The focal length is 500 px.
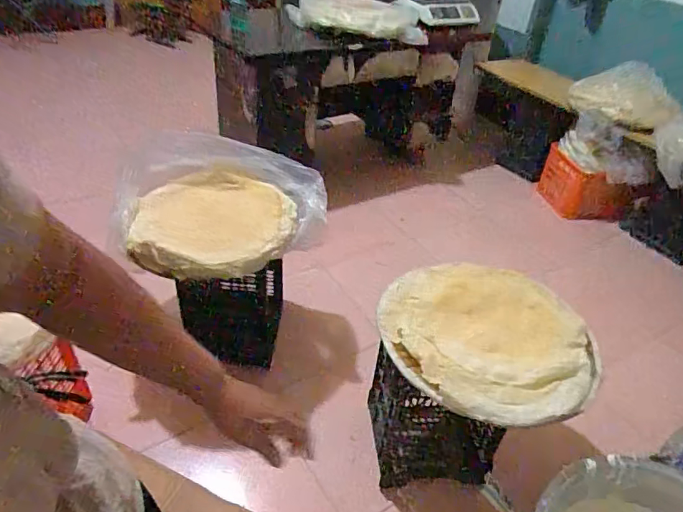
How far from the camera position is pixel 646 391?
65.77 inches

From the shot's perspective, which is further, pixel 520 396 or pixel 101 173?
pixel 101 173

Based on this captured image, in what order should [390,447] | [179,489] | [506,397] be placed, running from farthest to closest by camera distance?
[390,447]
[179,489]
[506,397]

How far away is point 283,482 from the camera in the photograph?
1439 mm

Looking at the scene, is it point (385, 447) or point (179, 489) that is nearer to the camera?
point (179, 489)

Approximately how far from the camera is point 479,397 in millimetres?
1092

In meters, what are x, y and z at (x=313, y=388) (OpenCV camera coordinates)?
(-0.092, 0.440, 1.642)

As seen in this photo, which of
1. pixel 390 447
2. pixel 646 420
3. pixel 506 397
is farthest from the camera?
pixel 646 420

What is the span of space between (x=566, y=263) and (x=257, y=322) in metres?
1.281

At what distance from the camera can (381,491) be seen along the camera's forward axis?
1397mm

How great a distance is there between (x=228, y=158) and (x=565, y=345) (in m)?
1.133

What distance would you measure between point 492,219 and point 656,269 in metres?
0.645

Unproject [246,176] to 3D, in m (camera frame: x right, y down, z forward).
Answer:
(-0.304, -0.254, 1.588)

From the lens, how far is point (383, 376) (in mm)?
1503

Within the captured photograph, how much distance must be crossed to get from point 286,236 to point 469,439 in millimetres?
784

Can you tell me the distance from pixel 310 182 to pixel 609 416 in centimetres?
129.6

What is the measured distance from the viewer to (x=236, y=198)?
1.535 m

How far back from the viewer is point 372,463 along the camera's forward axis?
1.455m

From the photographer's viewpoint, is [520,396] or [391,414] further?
[391,414]

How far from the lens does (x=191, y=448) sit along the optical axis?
57.01 inches

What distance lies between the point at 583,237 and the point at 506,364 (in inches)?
39.98

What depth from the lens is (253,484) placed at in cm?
142.9

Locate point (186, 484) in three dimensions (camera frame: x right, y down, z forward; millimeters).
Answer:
(-397, 587, 1275)
